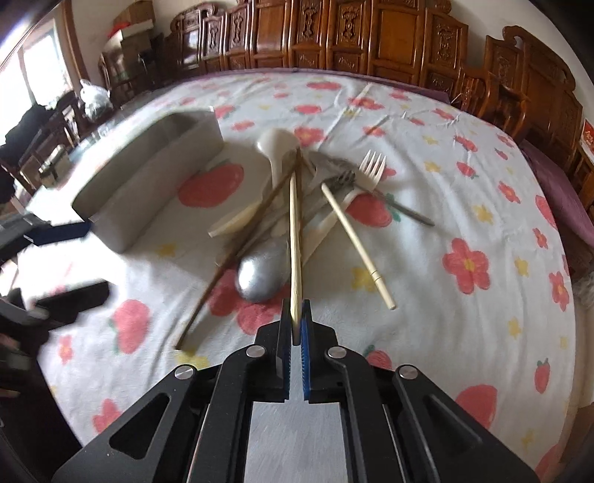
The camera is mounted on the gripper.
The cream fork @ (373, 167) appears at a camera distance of 21.3 cm.
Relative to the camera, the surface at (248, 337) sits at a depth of 14.3 cm.
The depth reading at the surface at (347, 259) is 17.1 cm.
